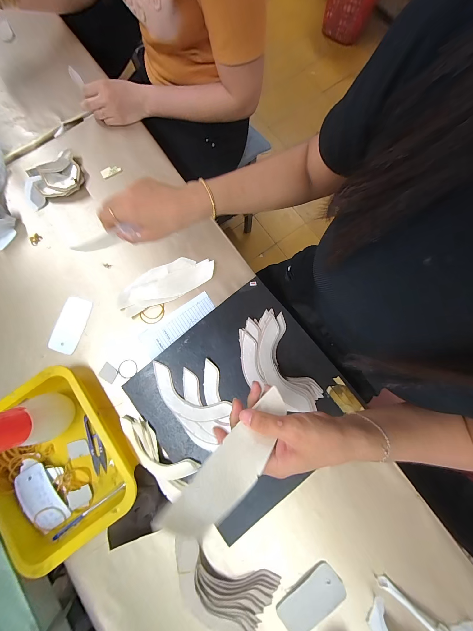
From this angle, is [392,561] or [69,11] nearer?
[392,561]

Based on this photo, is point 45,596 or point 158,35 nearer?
point 45,596

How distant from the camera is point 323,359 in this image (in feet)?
1.322

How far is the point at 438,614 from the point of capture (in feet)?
1.146

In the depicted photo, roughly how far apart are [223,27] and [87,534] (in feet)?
2.645

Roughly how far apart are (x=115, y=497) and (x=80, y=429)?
12.5 centimetres

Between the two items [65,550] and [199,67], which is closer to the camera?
[65,550]

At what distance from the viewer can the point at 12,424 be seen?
312 millimetres

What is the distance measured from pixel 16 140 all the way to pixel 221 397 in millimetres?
685

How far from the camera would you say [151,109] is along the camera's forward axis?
0.495 meters

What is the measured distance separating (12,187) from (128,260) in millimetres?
301

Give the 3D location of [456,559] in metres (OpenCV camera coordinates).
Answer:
(0.346, 0.384, 0.369)

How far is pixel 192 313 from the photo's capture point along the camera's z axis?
0.443 m

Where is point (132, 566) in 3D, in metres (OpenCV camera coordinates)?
(-0.163, 0.392, 0.367)

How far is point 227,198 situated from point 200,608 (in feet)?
1.937

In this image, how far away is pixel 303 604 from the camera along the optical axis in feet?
1.157

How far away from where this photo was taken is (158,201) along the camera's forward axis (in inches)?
11.98

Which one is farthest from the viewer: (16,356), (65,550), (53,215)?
(53,215)

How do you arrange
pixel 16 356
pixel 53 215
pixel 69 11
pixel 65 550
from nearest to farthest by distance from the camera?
pixel 65 550
pixel 16 356
pixel 53 215
pixel 69 11

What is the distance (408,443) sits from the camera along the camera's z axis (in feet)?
0.849

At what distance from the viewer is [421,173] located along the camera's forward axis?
15.7cm

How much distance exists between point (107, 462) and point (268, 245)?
3.643 feet

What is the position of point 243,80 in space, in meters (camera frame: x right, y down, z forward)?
(0.013, -0.444, 0.443)
